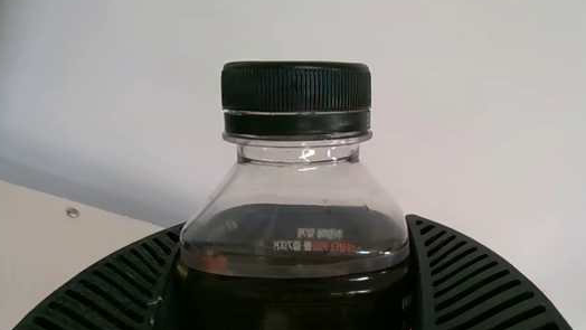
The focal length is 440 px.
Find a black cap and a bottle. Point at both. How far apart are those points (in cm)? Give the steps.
Black cap: at (270, 97), depth ≈ 9.7 cm
Bottle: at (294, 288), depth ≈ 9.2 cm
Gap in the image plane ≈ 4.2 cm
Depth gap = 9.7 − 9.2 = 0.5 cm
Total distance = √(gap in the image plane² + depth gap²) = √(4.2² + 0.5²) = 4.2 cm
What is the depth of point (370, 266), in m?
0.097
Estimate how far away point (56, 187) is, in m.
0.573
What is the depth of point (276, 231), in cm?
9.6
